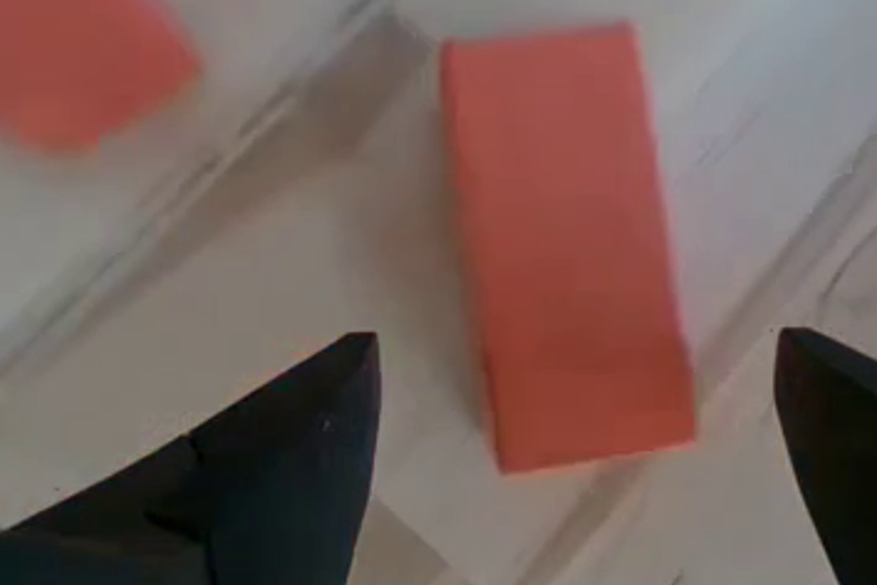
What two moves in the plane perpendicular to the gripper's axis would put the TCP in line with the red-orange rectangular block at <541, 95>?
The alignment correction needed for the red-orange rectangular block at <541, 95> in the tool frame is 0.2 inches to the left and 1.3 inches up.
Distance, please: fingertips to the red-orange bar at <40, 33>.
The straight-line distance between the gripper tips and the red-orange bar at <40, 33> is 3.4 inches.
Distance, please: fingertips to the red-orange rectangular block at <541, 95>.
The straight-line distance between the gripper tips and the red-orange rectangular block at <541, 95> is 1.5 inches.
